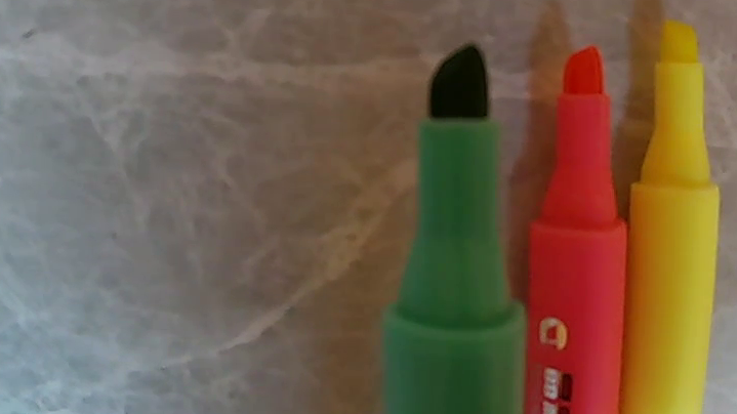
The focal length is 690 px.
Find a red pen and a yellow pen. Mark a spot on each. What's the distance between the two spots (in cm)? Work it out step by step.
Red pen: pixel (577, 237), depth: about 9.7 cm
Yellow pen: pixel (672, 200), depth: about 10.0 cm
Offset in the image plane: about 1.6 cm
Depth offset = 10.0 - 9.7 = 0.3 cm
Straight-line distance = sqrt(offset in the image plane^2 + depth offset^2) = sqrt(1.6^2 + 0.3^2) = 1.6 cm
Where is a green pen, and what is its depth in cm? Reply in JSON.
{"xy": [454, 328], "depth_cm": 6.3}
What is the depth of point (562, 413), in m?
0.098
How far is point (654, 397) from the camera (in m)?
0.101
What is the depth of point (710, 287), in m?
0.102
